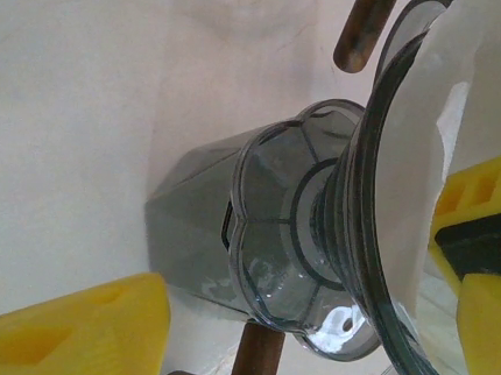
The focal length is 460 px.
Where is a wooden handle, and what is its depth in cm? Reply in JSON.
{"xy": [358, 34], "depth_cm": 26.3}
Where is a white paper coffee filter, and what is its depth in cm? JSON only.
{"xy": [493, 79], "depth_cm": 11.7}
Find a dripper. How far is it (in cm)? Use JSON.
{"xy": [283, 219], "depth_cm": 16.2}
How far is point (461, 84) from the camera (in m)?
0.100
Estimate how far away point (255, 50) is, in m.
0.292
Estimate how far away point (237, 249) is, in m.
0.155
